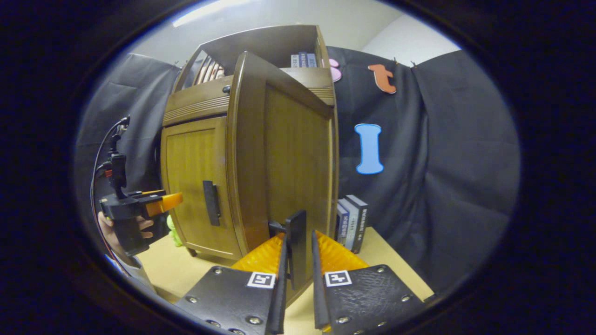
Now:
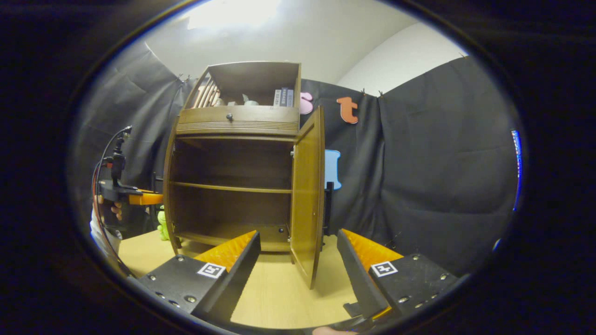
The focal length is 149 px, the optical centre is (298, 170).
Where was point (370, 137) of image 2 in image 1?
[412, 109]
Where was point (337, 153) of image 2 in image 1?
[377, 128]
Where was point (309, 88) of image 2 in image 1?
[333, 55]
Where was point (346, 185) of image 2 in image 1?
[388, 167]
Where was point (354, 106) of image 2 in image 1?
[389, 74]
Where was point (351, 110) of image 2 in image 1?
[387, 78]
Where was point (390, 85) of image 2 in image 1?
[423, 55]
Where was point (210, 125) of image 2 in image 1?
[204, 106]
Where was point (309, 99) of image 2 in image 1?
[335, 66]
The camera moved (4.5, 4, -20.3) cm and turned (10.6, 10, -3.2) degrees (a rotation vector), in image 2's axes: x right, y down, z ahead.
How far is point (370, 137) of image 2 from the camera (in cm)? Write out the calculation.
Same point in image 1: (412, 109)
Lens distortion: too large to triangulate
Depth by eye: about 109.6 cm
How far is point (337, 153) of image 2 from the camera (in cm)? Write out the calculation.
Same point in image 1: (377, 128)
Lens distortion: too large to triangulate
Depth by eye: about 107.4 cm
